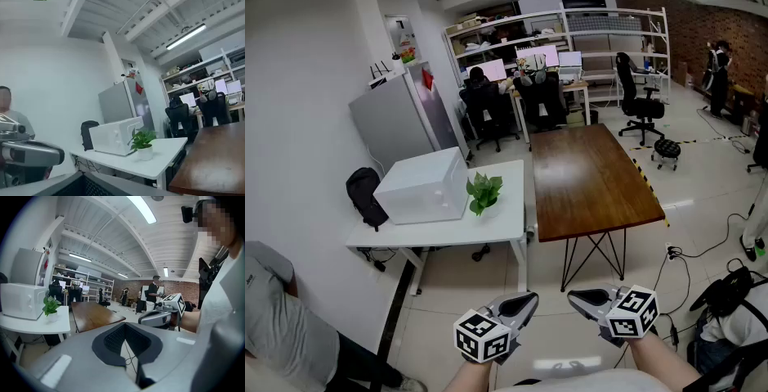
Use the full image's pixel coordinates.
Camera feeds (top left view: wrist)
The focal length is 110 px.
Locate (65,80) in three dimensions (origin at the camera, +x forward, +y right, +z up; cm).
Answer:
(148.3, -81.0, 29.2)

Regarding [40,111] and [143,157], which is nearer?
[143,157]

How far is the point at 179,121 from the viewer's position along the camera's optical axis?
2432 mm

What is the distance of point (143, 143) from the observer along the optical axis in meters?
0.65

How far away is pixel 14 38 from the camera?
3.657ft

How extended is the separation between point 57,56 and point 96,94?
887mm

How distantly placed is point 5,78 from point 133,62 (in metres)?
2.37

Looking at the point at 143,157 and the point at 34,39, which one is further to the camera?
the point at 34,39

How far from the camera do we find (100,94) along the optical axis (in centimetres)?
172.5

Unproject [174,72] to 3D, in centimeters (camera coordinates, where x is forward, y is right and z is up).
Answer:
(337.6, 155.7, 75.1)

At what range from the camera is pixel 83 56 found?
1876mm

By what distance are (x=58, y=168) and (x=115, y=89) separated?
1.29 meters

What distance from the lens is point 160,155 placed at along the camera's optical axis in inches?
26.28

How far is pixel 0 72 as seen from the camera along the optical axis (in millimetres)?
867

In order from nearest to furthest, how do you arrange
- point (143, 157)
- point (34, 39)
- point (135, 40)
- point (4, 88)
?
point (143, 157)
point (4, 88)
point (34, 39)
point (135, 40)

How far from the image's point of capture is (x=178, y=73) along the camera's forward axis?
3.31 meters

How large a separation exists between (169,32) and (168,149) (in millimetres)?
3409
